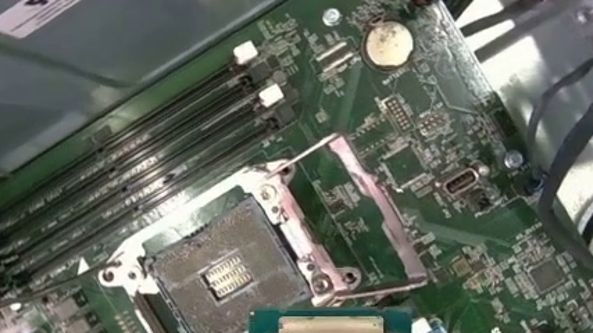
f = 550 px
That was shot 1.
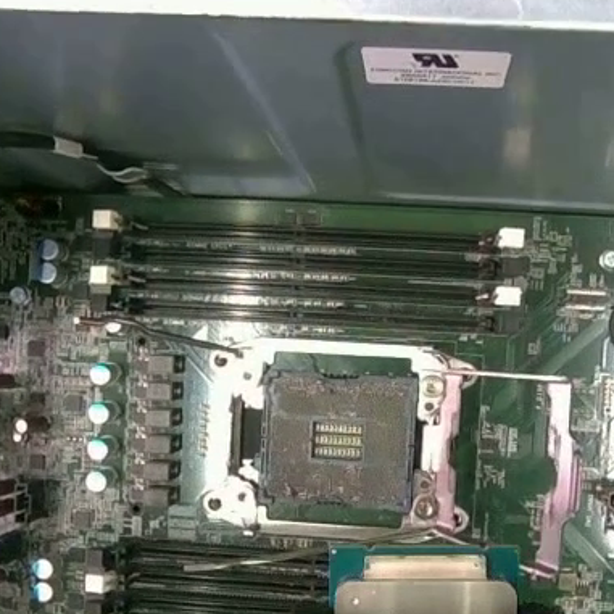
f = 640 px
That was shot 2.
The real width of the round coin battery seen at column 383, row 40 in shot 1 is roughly 0.023 m.
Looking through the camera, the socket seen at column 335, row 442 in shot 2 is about 0.247 m away.
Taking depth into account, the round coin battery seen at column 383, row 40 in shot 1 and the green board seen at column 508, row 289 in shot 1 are 0.124 m apart.
